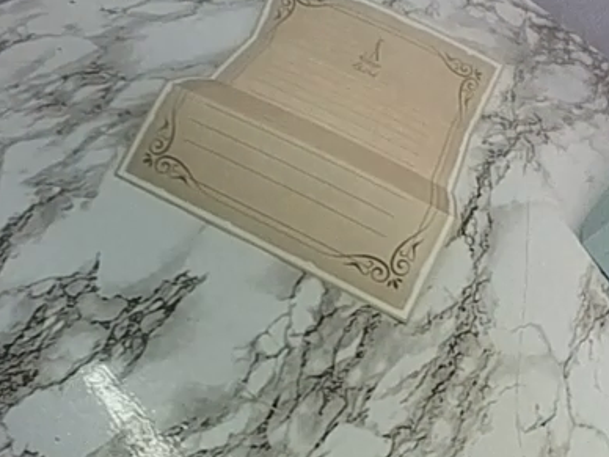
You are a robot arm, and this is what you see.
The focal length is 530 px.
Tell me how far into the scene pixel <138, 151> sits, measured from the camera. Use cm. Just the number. 29.7
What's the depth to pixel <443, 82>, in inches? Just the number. 15.1
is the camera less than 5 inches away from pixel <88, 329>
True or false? false
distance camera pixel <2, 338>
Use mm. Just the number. 226
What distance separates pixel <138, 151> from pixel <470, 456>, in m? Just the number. 0.248
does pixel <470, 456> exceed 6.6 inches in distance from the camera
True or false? true
